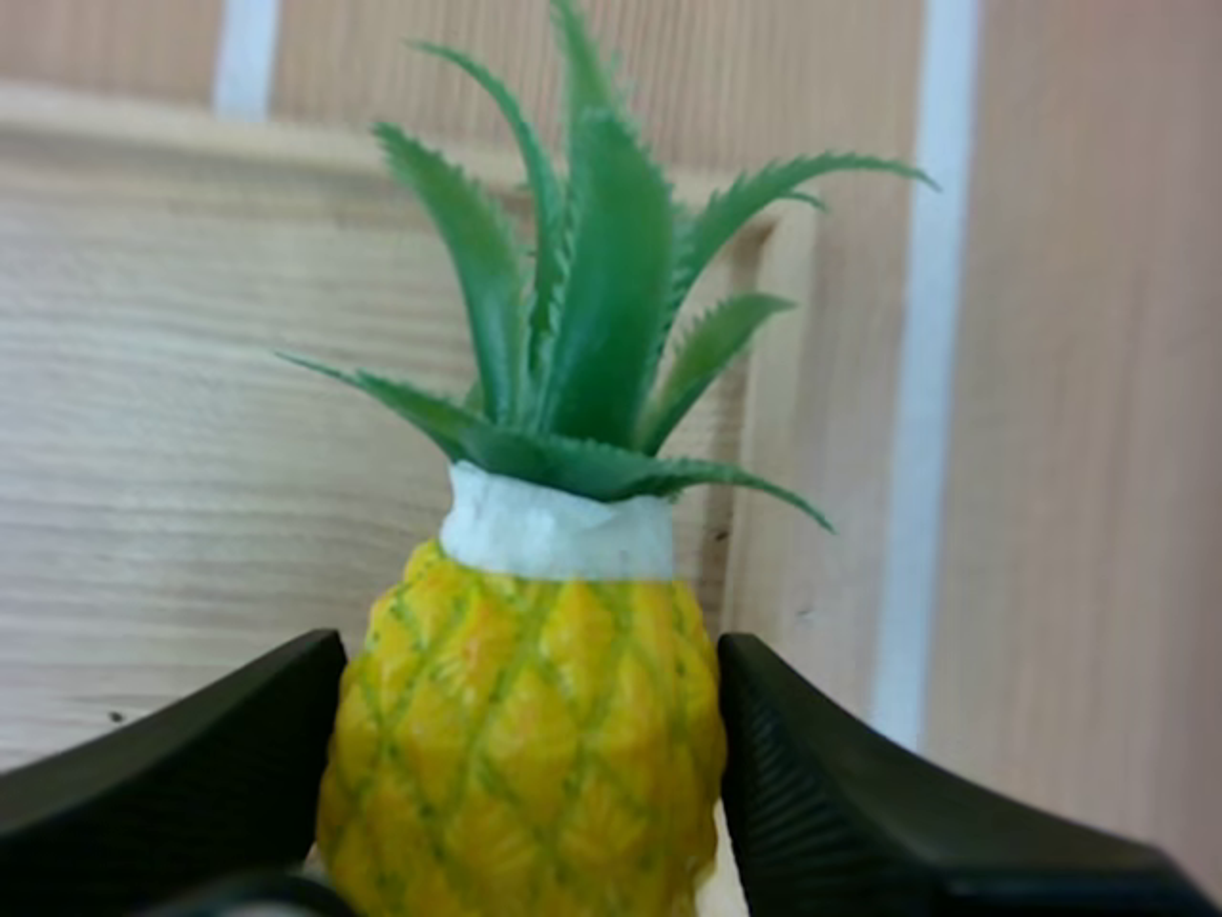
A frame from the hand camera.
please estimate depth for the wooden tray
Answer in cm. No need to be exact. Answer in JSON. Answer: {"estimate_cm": 16}
